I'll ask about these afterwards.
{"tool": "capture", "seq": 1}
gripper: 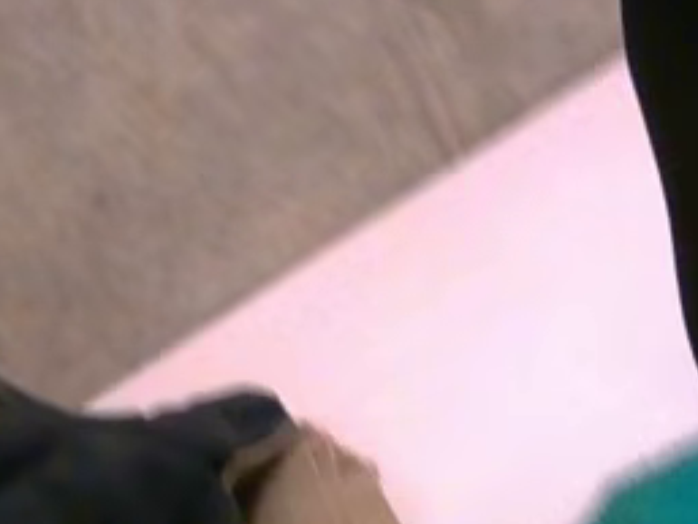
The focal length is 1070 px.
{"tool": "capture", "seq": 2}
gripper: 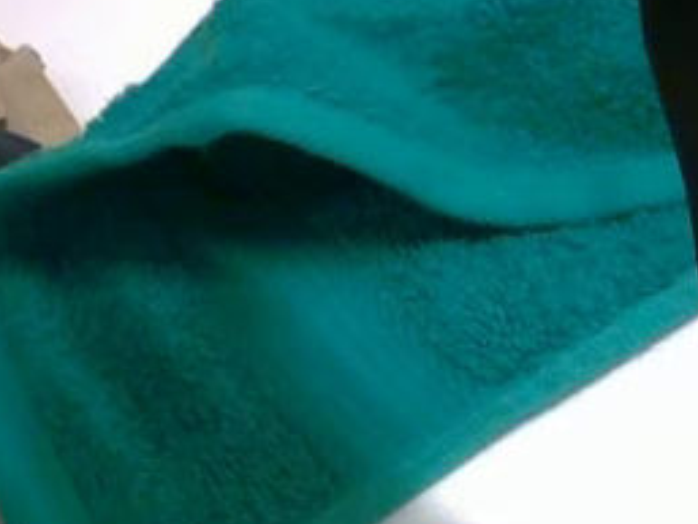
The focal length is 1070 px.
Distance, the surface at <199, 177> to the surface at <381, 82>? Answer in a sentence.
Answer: The 3D distance between the surface at <199, 177> and the surface at <381, 82> comes to 0.048m.
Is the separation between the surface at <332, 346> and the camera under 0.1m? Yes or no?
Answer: no
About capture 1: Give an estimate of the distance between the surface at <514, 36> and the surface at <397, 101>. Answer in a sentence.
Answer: The surface at <514, 36> and the surface at <397, 101> are 0.087m apart.
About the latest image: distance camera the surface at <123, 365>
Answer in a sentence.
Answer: The estimated depth of the surface at <123, 365> from the camera is 0.237m.
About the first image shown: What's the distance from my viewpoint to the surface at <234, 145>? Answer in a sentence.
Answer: The range from the camera to the surface at <234, 145> is 0.631m.
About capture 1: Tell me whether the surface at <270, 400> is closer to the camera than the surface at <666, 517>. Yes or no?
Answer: no
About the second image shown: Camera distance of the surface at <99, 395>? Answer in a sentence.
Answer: From where the picture was taken, the surface at <99, 395> is about 0.234m away.
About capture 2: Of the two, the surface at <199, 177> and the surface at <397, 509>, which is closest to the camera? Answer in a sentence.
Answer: Of the surface at <199, 177> and the surface at <397, 509>, nearest the camera position is the surface at <397, 509>.
